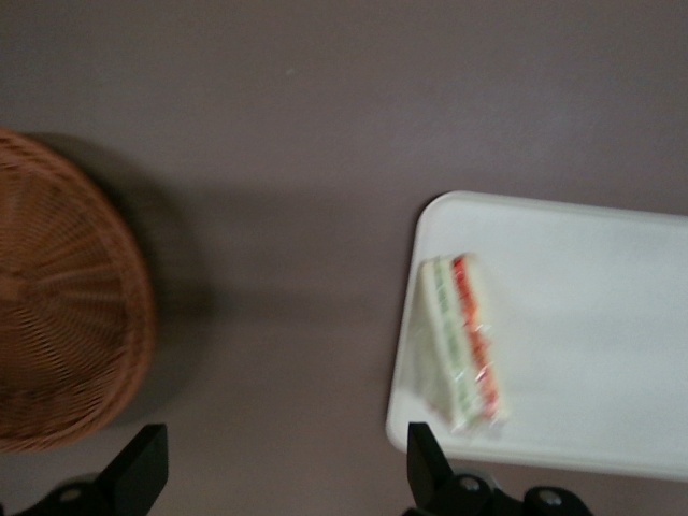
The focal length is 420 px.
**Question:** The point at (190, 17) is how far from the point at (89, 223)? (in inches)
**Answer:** 7.7 in

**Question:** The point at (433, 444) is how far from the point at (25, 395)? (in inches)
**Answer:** 17.3 in

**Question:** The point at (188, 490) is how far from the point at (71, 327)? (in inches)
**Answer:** 8.5 in

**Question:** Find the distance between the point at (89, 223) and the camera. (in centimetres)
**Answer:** 36.6 cm

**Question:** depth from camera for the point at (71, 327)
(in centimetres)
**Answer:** 39.0 cm

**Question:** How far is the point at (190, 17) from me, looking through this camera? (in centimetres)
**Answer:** 34.2 cm

